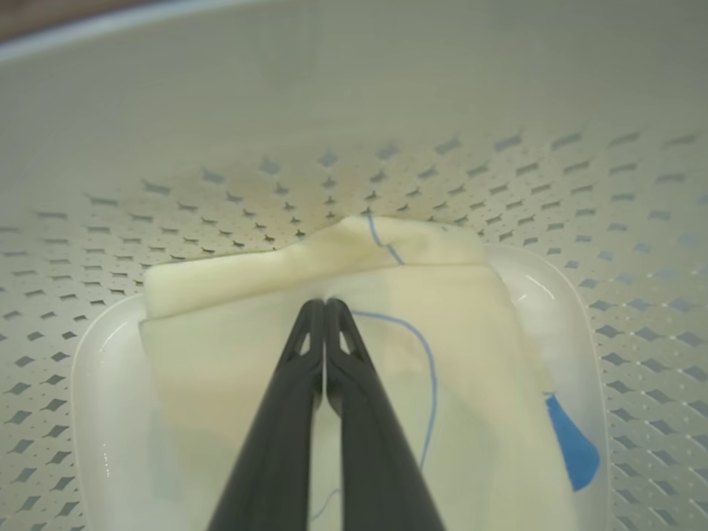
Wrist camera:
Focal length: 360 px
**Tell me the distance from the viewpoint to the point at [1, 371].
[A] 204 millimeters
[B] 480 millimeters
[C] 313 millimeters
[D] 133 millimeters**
D

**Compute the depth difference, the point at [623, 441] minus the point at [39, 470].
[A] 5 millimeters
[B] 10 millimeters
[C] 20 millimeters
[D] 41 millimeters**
D

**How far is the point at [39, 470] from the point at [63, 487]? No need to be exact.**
15 millimeters

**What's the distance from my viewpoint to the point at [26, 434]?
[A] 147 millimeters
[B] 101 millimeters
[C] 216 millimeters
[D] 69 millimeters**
A

